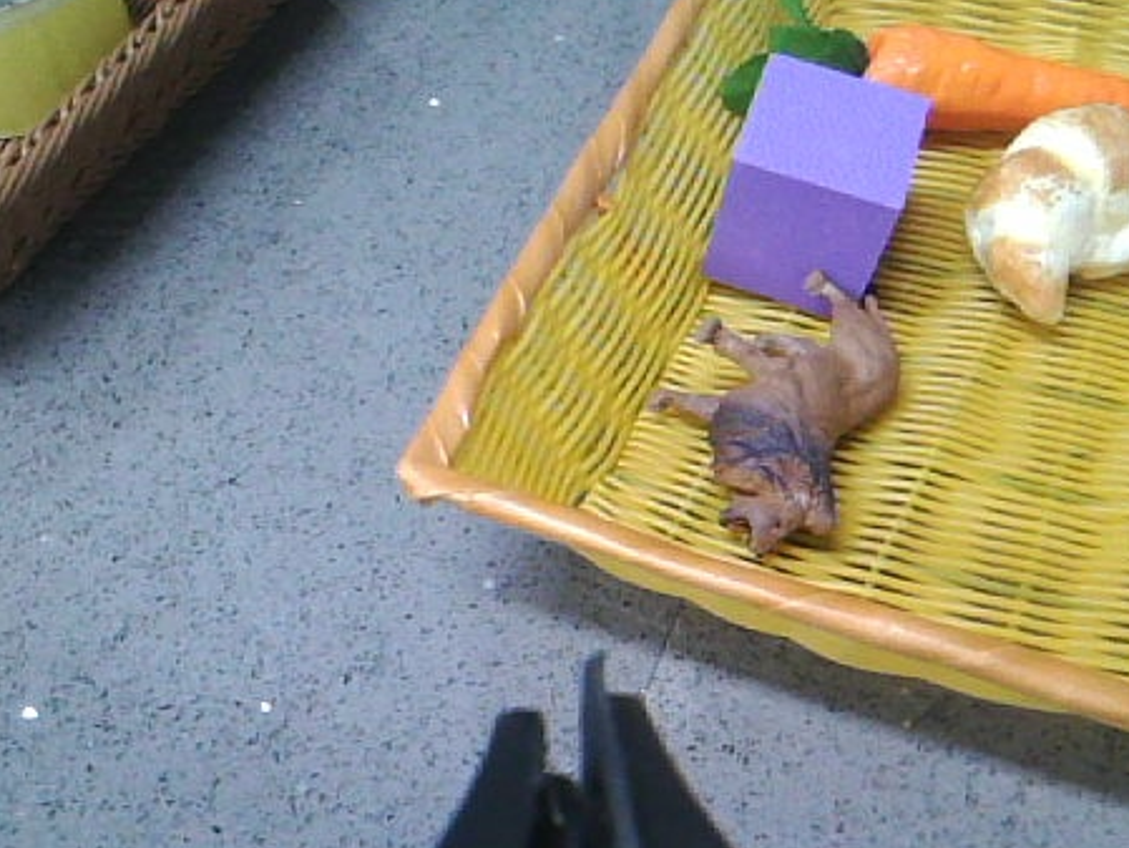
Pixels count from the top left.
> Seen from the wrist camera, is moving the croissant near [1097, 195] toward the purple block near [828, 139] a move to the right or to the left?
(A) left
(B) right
(A)
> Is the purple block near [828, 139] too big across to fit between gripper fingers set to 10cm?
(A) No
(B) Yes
(A)
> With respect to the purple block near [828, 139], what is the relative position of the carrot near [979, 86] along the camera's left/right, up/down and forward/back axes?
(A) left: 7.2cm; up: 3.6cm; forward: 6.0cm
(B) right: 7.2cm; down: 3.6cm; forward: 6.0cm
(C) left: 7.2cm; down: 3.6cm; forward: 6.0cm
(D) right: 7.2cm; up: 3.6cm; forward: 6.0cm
(D)
